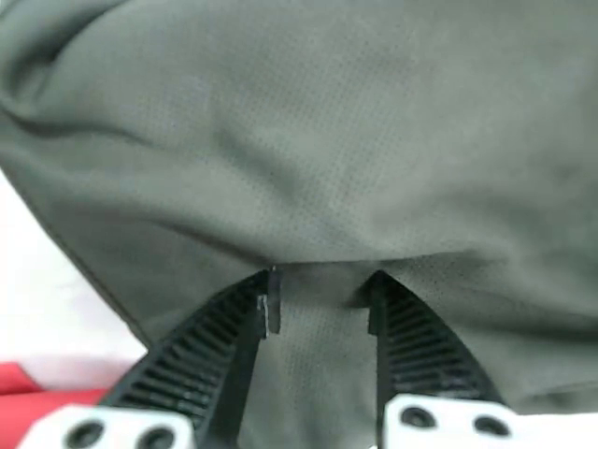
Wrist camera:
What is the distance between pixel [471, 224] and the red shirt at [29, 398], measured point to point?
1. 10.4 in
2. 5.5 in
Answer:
2. 5.5 in
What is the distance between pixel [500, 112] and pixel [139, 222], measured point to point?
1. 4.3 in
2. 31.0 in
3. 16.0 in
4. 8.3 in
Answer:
1. 4.3 in
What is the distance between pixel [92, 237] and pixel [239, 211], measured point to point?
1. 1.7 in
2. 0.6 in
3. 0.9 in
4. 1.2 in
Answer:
1. 1.7 in
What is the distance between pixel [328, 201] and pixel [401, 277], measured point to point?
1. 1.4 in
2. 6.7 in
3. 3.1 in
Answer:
1. 1.4 in
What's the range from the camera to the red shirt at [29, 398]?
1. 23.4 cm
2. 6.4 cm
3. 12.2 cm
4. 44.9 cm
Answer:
3. 12.2 cm
